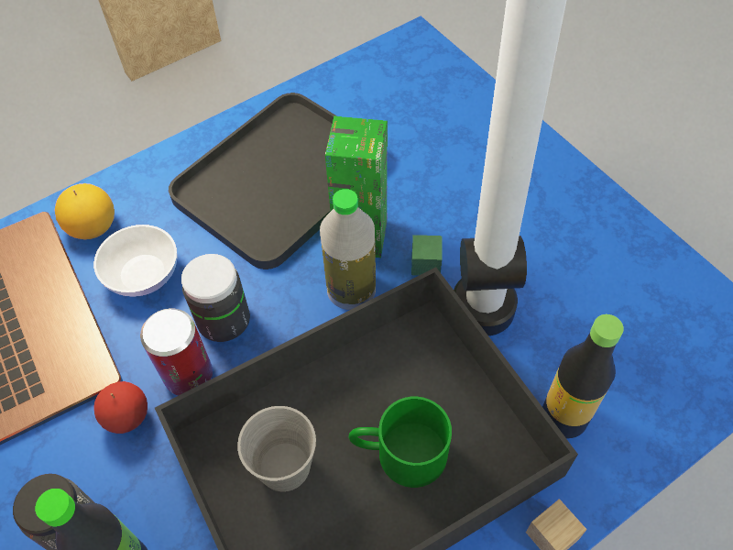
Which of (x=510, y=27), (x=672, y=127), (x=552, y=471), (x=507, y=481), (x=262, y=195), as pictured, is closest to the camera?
(x=510, y=27)

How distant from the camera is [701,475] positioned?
162.5cm

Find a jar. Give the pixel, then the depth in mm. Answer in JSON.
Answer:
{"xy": [215, 297], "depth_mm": 955}

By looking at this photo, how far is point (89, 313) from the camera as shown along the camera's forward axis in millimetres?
1063

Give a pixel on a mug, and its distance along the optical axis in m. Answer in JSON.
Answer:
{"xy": [410, 441], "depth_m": 0.955}

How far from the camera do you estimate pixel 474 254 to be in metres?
0.939

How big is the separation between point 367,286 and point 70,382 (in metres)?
0.413

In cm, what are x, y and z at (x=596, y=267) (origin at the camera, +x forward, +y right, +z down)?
(110.3, 33.2, -1.1)

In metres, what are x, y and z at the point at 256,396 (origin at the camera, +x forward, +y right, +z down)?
(0.998, -0.144, 0.159)

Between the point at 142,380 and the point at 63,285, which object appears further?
the point at 63,285

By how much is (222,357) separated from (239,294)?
0.101 meters

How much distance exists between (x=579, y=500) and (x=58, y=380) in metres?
0.681

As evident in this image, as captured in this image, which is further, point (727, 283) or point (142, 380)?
point (727, 283)

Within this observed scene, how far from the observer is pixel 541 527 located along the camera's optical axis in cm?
85.8

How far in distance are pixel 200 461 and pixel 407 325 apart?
1.068 feet

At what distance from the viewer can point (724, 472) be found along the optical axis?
1.627 m

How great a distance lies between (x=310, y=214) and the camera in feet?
3.816

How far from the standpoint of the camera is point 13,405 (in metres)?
0.987

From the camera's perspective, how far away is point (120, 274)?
110.7 centimetres
